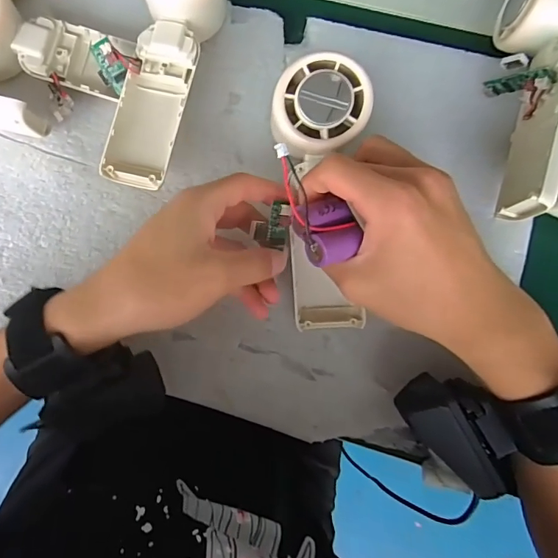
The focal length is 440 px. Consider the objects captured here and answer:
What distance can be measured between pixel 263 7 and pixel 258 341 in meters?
0.24

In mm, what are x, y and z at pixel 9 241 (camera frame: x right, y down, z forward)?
(-192, -27, 285)

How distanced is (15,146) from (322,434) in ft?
0.95

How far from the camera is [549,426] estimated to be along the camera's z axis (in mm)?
246

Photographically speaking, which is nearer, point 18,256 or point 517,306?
point 517,306

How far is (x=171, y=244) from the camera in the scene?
21.7cm

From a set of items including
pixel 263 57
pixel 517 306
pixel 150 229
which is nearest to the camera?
pixel 150 229

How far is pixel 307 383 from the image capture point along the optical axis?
0.981 feet

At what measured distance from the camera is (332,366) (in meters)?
0.30

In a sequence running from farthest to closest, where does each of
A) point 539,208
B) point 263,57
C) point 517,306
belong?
point 263,57
point 539,208
point 517,306

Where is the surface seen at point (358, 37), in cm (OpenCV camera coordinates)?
(5.4, -17.1, 31.3)

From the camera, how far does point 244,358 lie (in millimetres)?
297

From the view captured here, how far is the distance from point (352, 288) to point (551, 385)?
0.332ft

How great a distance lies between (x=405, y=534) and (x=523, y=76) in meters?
1.07

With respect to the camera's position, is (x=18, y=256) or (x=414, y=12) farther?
(x=414, y=12)

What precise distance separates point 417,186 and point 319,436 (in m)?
0.17

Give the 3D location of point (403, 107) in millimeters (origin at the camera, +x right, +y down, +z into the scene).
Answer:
(85, -122, 322)

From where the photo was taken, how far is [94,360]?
23.7 centimetres

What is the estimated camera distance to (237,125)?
0.30m

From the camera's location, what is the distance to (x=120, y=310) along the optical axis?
20.7 cm

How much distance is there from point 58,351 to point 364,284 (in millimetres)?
159

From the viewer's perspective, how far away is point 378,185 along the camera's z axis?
0.22 metres
